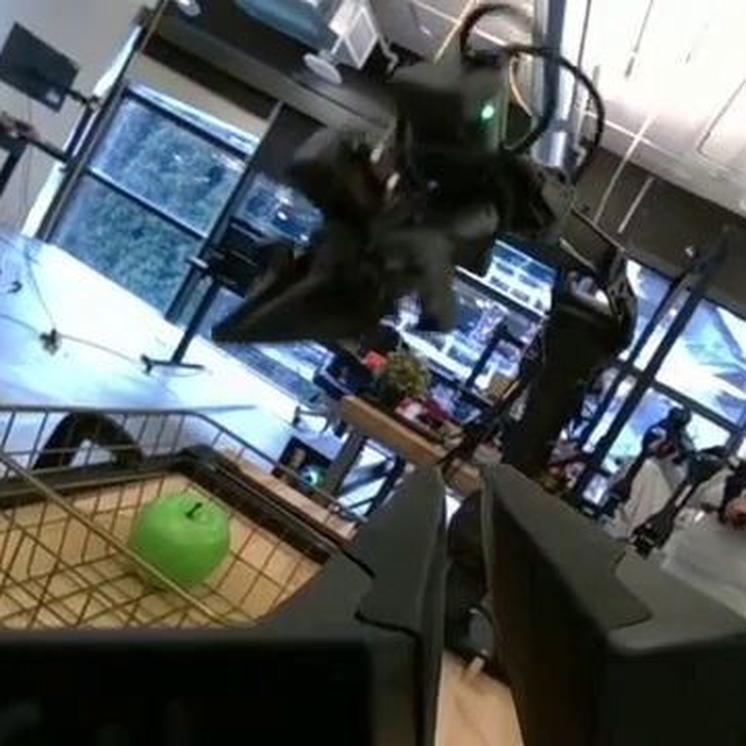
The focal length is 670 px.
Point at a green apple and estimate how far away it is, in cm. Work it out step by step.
Pixel: (179, 537)
Edges: (147, 504), (218, 565)
Apparent size = √((218 − 147)² + (565 − 504)²) = 94 px
Actual size ≈ 7.7 cm
Depth = focal length × actual size ÷ apparent size = 670 × 7.7 ÷ 94 = 54.9 cm
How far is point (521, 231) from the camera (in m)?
0.478
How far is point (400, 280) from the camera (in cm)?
37.0
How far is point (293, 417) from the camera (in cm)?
442.3
